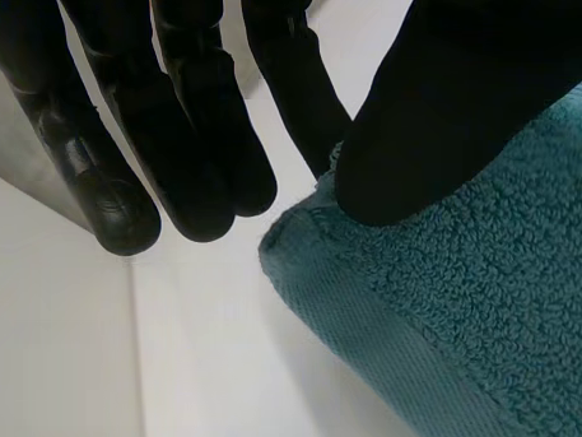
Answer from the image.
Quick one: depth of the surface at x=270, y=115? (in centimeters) 51.6cm
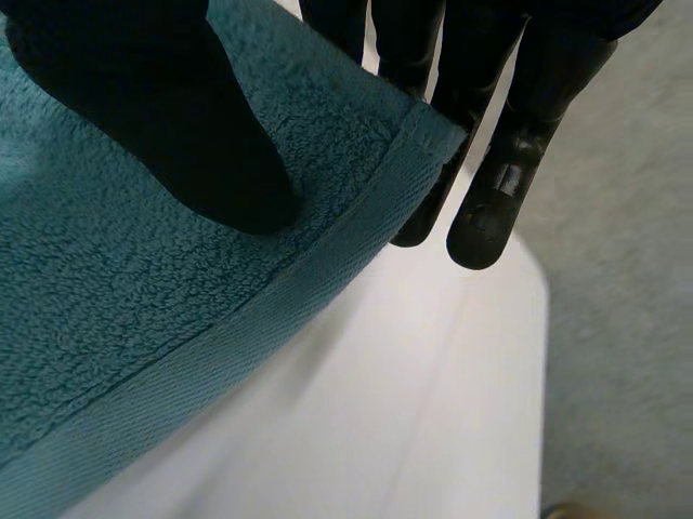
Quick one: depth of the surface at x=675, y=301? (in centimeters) 55.1cm
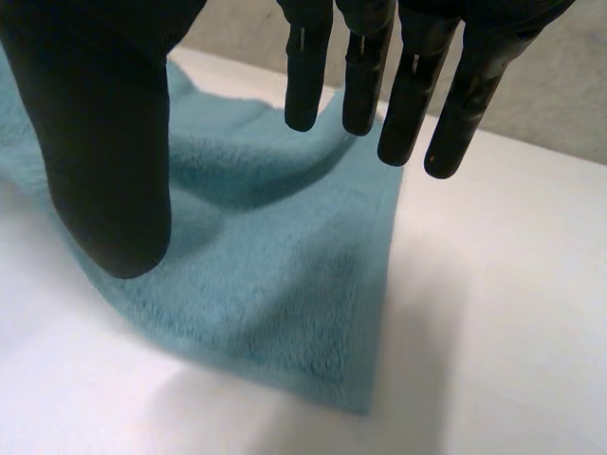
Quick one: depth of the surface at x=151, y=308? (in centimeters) 27.9cm
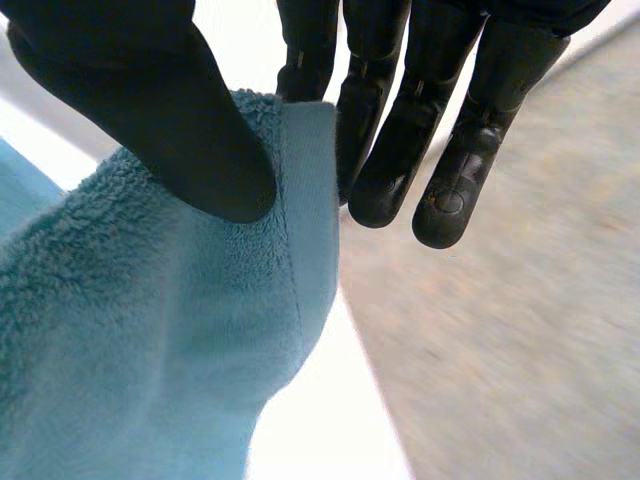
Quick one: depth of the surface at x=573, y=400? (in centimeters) 46.5cm
